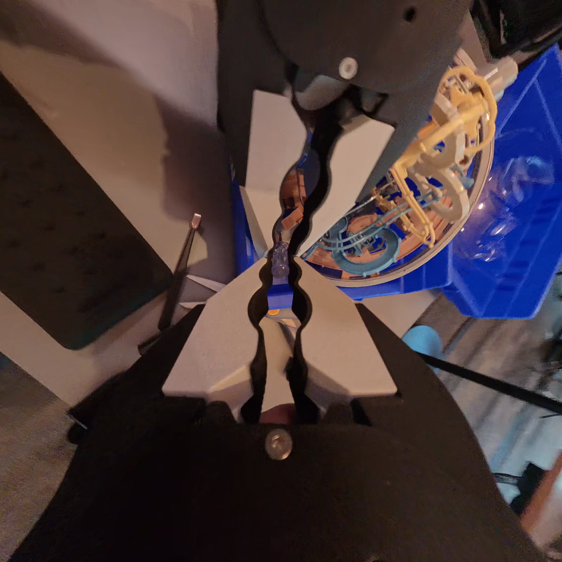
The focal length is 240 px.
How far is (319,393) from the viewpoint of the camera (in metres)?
0.07

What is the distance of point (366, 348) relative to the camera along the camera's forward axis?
76mm

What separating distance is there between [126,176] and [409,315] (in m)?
0.40

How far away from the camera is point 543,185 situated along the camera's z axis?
412 mm

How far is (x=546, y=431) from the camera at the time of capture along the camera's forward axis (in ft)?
6.99

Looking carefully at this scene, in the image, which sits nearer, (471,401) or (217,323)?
(217,323)

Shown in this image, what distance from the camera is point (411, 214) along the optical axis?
202 mm

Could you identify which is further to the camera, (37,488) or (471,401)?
(471,401)

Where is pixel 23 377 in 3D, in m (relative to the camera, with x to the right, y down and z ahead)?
(-0.841, 0.316, 0.771)

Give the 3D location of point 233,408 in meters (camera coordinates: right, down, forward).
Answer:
(-0.015, 0.039, 0.072)

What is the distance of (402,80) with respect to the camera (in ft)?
0.31

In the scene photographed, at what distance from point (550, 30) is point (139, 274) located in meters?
1.52

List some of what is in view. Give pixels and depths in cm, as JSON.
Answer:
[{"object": "maze toy", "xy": [361, 231], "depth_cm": 20.0}, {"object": "small screwdriver", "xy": [185, 262], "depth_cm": 23.5}]

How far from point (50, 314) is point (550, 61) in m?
0.63

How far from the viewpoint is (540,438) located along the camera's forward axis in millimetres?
2098

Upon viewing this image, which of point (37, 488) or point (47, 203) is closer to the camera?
point (47, 203)

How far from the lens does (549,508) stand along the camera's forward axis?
2.593 ft

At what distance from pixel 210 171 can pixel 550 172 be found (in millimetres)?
502
